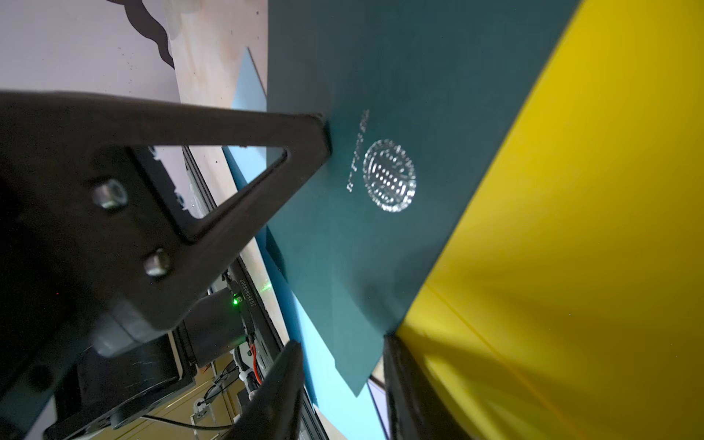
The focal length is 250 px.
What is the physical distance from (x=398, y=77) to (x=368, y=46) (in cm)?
1.3

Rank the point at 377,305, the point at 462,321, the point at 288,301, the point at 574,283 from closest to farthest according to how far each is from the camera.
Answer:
the point at 574,283 < the point at 462,321 < the point at 377,305 < the point at 288,301

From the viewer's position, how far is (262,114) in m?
0.077

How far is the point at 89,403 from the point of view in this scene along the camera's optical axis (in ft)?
0.613

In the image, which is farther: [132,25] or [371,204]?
[132,25]

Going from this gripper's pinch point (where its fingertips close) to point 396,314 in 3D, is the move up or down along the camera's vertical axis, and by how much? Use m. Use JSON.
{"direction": "up", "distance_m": 0.018}

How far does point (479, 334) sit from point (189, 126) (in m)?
0.092

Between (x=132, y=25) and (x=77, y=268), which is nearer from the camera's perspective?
(x=77, y=268)

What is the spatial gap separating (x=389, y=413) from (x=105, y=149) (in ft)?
0.365

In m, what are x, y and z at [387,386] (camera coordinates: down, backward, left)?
(0.055, -0.083, -0.015)

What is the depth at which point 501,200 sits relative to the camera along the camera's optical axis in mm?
49

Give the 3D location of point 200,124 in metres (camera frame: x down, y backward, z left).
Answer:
(-0.023, -0.070, 0.040)

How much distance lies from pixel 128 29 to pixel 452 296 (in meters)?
0.470

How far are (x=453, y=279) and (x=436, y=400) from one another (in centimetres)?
3.0

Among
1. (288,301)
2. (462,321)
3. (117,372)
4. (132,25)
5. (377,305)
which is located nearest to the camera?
(462,321)

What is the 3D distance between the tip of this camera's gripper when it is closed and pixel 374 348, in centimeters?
1.5

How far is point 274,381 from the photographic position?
72 mm

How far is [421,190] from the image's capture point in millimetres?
64

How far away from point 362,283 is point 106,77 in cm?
45.7

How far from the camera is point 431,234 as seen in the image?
0.065 metres

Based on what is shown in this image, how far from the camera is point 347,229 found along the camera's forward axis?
0.315 feet

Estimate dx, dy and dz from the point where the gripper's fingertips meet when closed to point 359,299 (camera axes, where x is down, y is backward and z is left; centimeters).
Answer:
(-1.7, -0.7, -0.6)

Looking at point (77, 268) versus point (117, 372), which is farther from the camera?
point (117, 372)

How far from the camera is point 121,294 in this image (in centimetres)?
6.7

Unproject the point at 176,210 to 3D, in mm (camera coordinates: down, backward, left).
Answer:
(0, -85, 57)

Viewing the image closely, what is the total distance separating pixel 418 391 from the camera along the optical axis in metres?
0.067

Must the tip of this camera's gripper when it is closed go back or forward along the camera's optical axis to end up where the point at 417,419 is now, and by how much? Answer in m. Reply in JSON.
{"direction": "back", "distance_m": 0.035}
